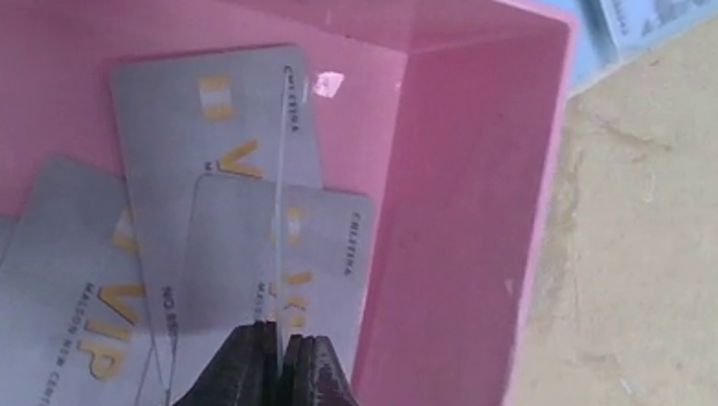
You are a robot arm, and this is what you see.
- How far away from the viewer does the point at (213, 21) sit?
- Approximately 20.7 centimeters.
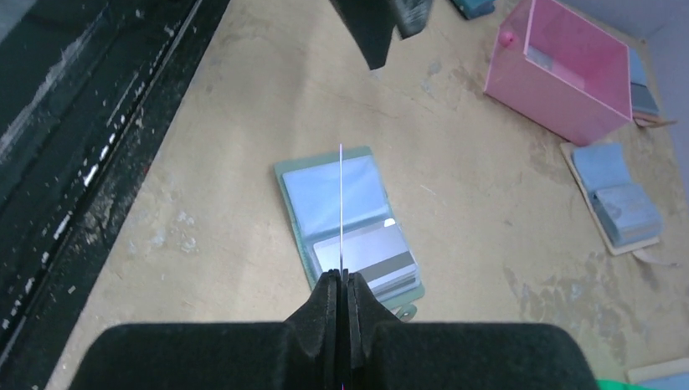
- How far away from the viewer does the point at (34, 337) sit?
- Approximately 24.6 centimeters.
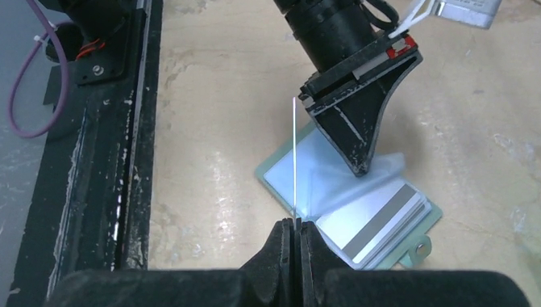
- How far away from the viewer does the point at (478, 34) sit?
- Approximately 38.2 centimeters.
